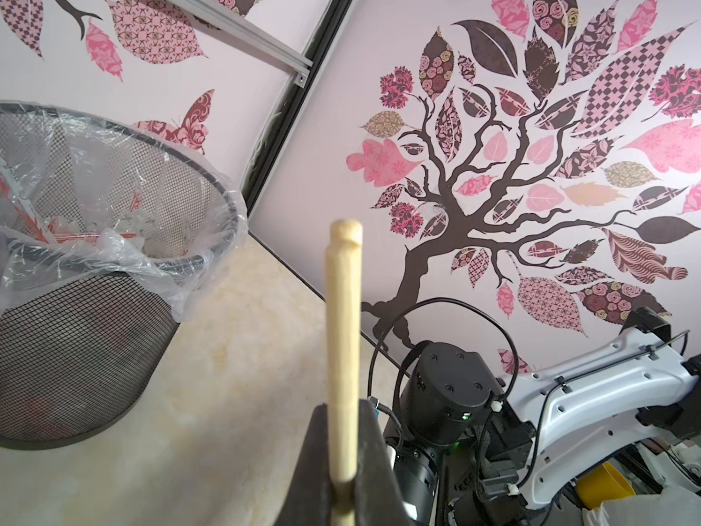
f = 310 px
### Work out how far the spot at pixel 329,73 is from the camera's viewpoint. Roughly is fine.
The spot at pixel 329,73 sits about 76 cm away.

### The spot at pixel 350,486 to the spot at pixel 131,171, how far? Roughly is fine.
Looks like 43 cm.

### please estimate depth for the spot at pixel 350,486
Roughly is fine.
The spot at pixel 350,486 sits about 7 cm away.

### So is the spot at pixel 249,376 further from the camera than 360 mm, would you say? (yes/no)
yes

